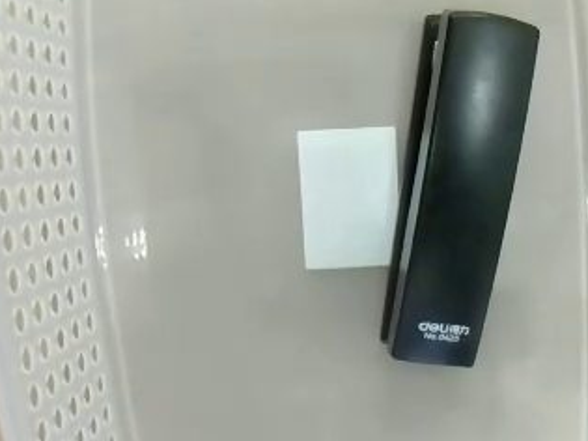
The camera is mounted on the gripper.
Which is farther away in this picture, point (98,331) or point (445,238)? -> Point (98,331) is the farther one.
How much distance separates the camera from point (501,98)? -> 19.0 centimetres.
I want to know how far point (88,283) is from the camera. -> I'd say 24.1 centimetres.
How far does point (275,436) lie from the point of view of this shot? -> Depth: 25.5 centimetres.
